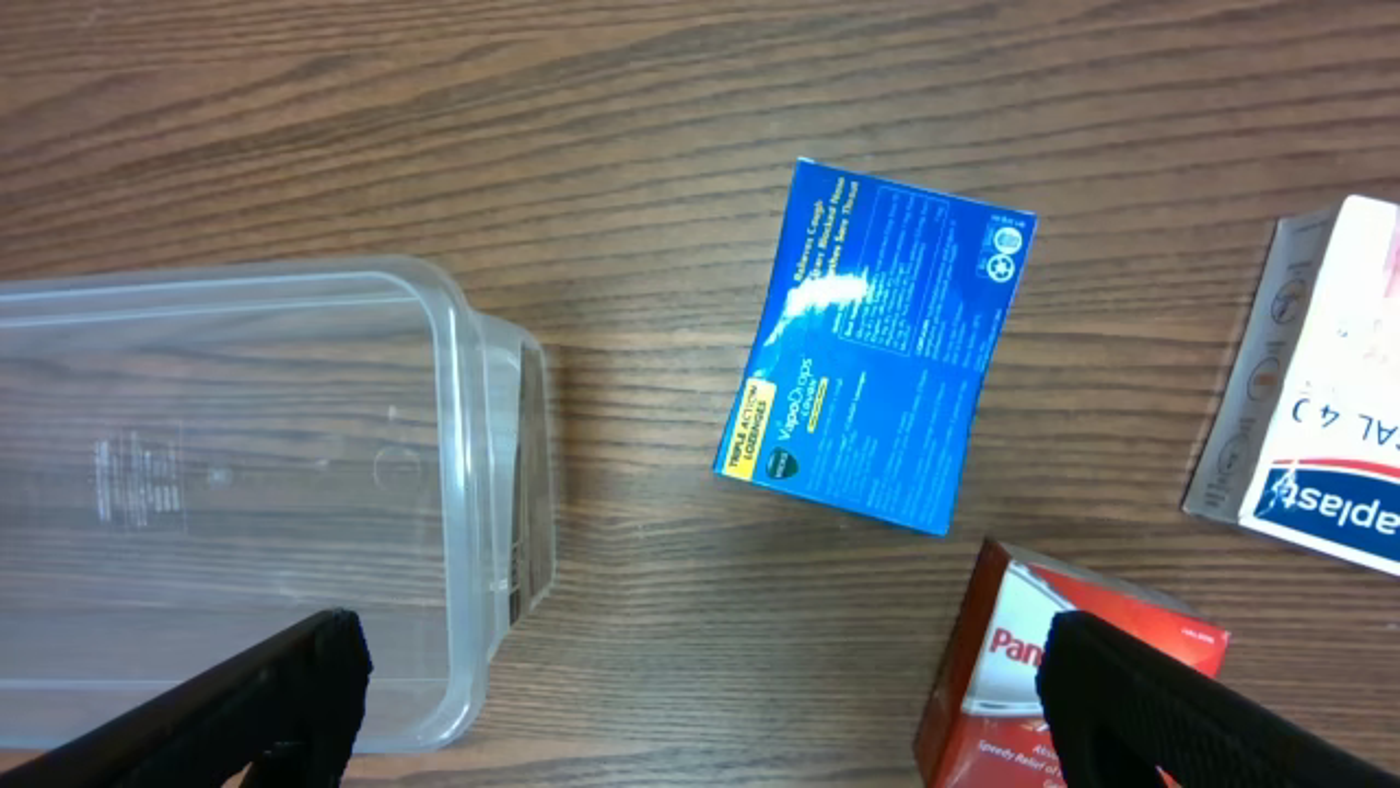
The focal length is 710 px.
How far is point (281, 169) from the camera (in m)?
0.301
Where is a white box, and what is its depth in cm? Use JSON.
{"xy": [1296, 478], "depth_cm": 21.2}
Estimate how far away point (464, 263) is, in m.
0.290
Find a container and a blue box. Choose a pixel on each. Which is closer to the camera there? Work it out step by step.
Container: at (274, 425), depth ≈ 30.1 cm
Blue box: at (902, 255), depth ≈ 23.7 cm
Comparison: 23.7 < 30.1
Answer: blue box
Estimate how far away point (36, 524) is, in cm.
31.7
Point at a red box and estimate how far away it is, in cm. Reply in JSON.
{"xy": [985, 747], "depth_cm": 23.2}
